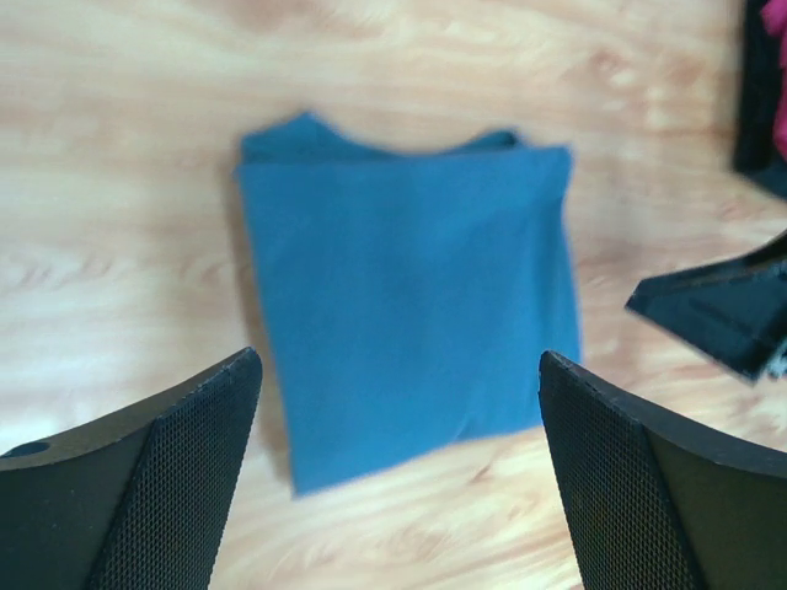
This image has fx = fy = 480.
Is the gripper going to be short of the cloth near 413,273 even after moving 300mm in the direction it points?
No.
Looking at the image, how far left or right of the fingertips is the cloth near 413,273? [mm]
Right by 8mm.
